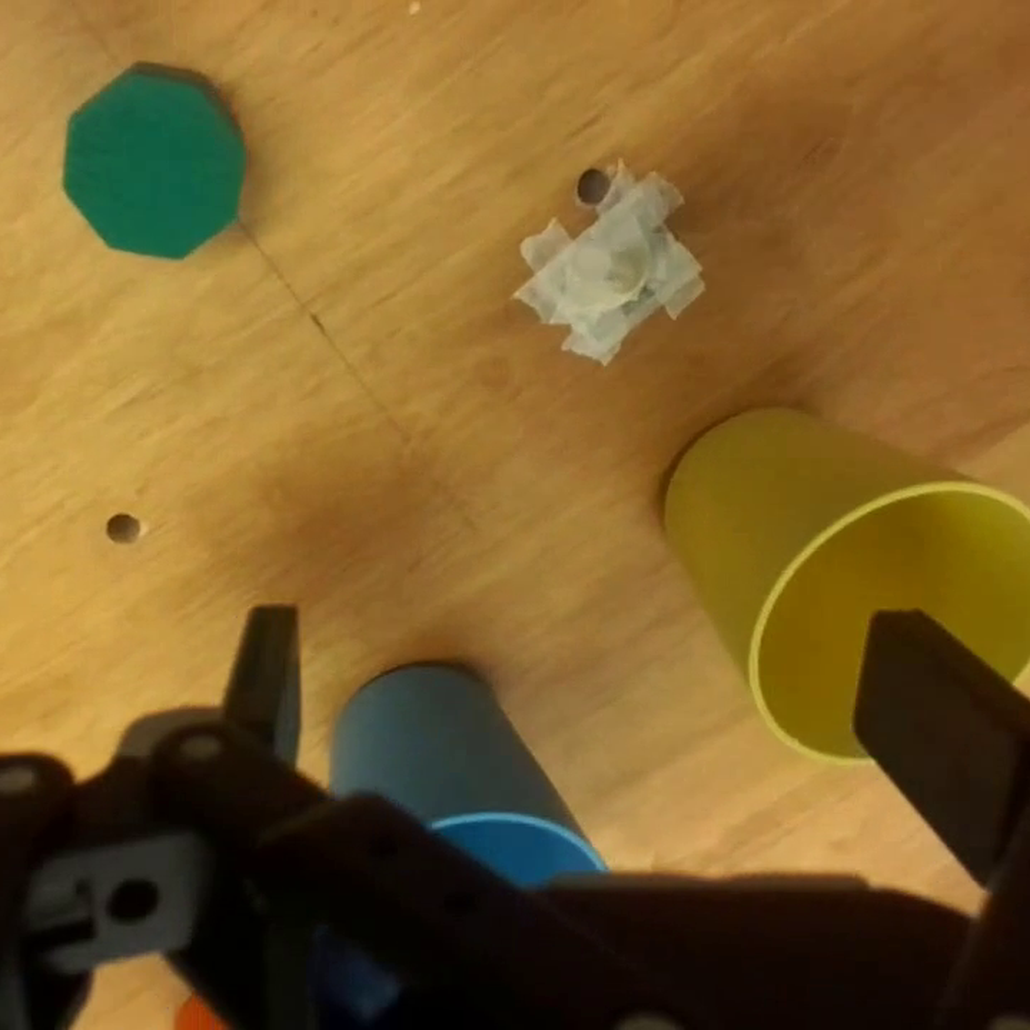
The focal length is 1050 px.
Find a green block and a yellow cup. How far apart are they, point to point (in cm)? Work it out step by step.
Green block: at (155, 162), depth ~ 22.3 cm
Yellow cup: at (829, 531), depth ~ 23.3 cm
Offset across the image ~ 16.7 cm
Depth offset = 23.3 - 22.3 = 1.0 cm
Total distance = sqrt(offset across the image**2 + depth offset**2) = sqrt(16.7**2 + 1.0**2) = 16.7 cm
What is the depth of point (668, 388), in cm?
30.5
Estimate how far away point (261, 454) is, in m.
0.297
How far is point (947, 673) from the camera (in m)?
0.136
